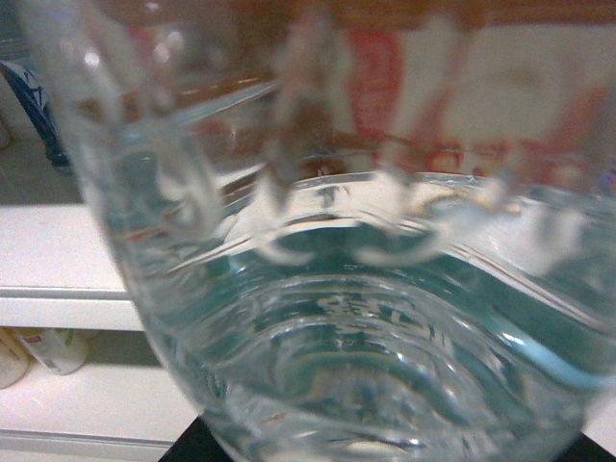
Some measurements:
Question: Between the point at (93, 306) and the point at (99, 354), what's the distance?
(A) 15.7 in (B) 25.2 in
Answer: A

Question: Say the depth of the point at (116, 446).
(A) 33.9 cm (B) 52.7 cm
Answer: B

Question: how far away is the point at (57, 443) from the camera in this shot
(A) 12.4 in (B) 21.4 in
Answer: B

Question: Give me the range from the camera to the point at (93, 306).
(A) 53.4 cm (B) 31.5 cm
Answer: B

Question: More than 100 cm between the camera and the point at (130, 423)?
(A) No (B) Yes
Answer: A

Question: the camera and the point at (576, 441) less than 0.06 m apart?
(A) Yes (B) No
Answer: B

